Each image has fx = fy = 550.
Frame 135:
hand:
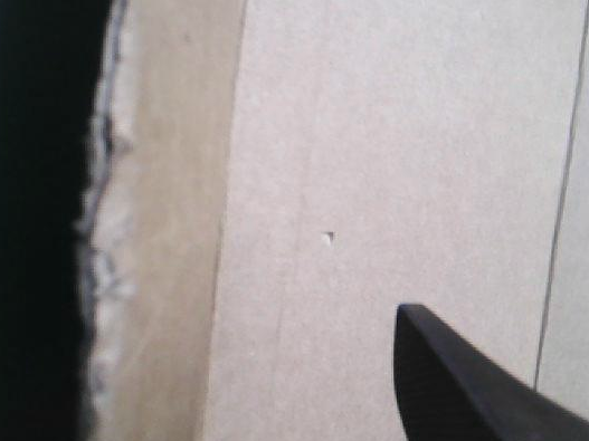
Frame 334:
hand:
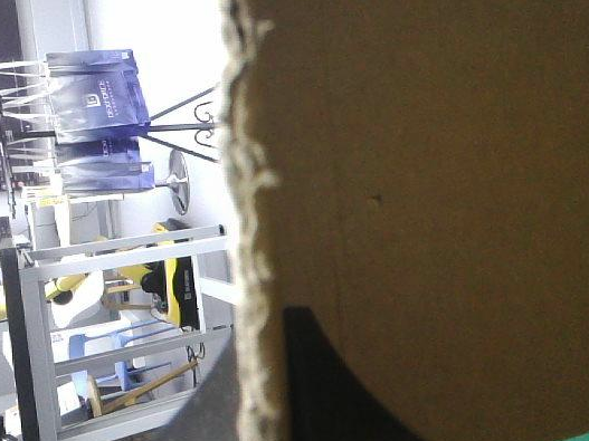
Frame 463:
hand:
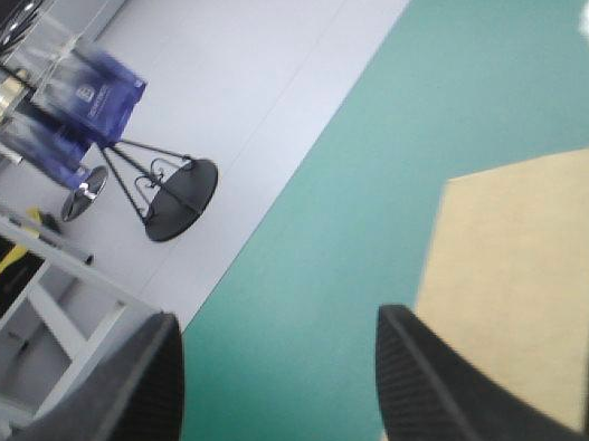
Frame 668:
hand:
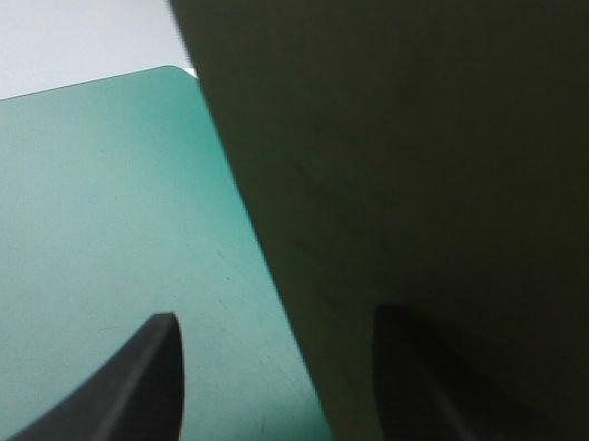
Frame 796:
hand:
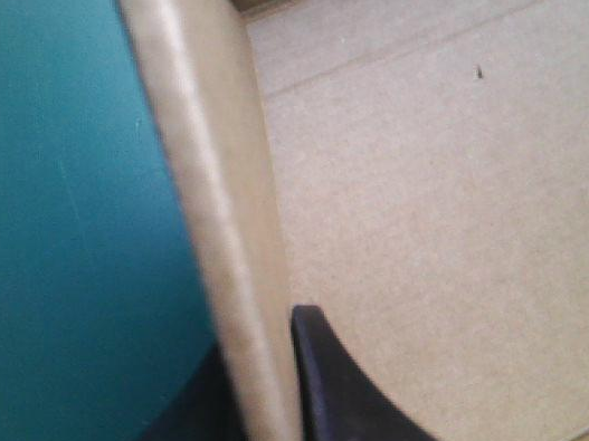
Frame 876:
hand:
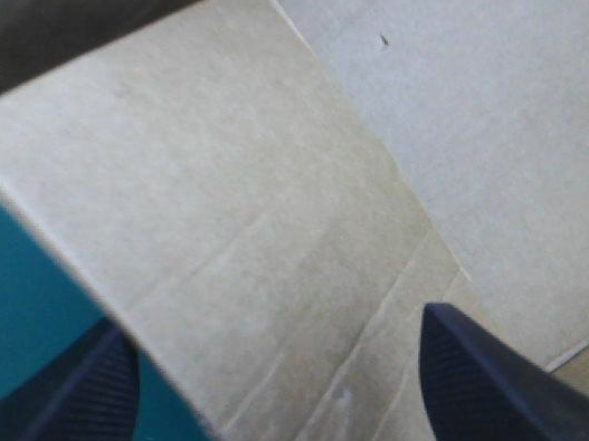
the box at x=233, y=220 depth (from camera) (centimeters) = 13
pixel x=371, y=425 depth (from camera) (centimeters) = 14
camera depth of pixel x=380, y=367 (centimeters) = 15
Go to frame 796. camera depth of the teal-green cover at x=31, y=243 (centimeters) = 26
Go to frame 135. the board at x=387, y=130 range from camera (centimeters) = 21
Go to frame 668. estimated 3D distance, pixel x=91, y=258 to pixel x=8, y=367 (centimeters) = 14
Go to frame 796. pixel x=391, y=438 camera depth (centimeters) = 7
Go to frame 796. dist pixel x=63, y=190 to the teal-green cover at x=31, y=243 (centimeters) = 3
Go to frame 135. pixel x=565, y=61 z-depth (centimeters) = 27
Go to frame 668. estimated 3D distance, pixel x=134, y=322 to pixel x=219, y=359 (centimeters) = 10
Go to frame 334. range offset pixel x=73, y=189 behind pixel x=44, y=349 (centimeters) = 50
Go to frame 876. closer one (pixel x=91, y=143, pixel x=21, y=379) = pixel x=91, y=143
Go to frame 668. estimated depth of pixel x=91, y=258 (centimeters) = 58
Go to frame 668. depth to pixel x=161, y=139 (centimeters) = 78
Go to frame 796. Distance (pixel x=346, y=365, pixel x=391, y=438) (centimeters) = 2
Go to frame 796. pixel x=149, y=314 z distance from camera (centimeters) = 27
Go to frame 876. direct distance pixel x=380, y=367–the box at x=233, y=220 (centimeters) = 6
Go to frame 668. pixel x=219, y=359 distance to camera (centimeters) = 51
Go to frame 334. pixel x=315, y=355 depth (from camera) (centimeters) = 9
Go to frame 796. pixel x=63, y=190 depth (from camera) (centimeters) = 27
